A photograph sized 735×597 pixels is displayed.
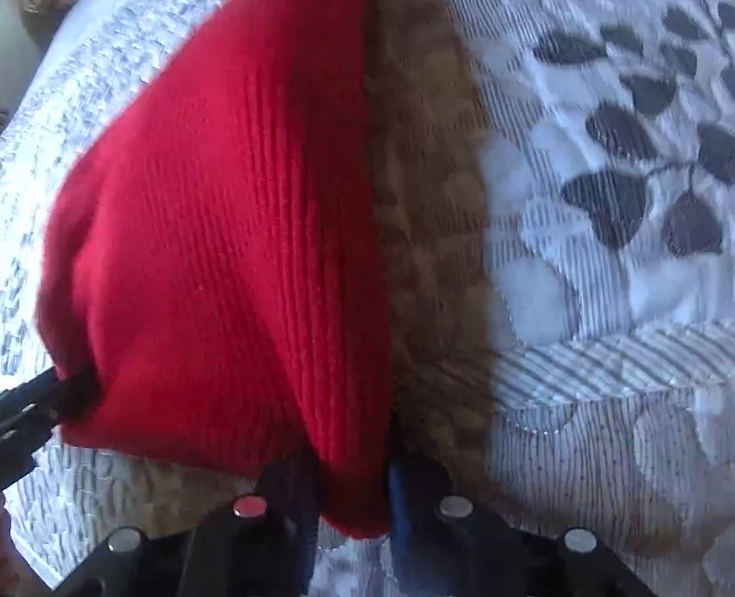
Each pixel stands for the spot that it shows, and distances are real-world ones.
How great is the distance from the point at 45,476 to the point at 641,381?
356 mm

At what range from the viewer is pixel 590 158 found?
10.2 centimetres

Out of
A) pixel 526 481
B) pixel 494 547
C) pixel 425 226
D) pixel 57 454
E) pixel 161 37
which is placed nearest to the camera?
pixel 494 547

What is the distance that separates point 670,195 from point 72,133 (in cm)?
56.2

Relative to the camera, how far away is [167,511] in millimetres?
150

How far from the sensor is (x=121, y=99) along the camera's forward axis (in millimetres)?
335

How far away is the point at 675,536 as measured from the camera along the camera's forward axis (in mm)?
69

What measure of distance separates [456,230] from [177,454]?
128 mm

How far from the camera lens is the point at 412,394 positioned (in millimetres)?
112

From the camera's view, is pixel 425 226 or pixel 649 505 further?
pixel 425 226

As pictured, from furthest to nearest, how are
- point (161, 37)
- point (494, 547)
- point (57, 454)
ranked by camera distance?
1. point (161, 37)
2. point (57, 454)
3. point (494, 547)

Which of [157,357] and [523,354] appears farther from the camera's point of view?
[157,357]

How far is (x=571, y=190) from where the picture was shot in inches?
4.06

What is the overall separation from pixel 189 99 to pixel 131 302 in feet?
0.262

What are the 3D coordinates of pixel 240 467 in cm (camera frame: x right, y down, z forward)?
(-4.3, 5.7, 12.6)

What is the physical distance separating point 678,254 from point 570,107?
0.055 m

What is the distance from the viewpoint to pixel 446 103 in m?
0.127

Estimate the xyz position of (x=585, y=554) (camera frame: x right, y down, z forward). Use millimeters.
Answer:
(43, 48, 59)

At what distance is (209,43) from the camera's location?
0.120 meters

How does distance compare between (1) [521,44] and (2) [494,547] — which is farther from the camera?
(1) [521,44]

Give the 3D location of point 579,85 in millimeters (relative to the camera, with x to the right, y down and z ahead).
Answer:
(69, -70, 107)

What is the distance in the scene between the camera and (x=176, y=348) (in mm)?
129

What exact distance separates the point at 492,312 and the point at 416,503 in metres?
0.054
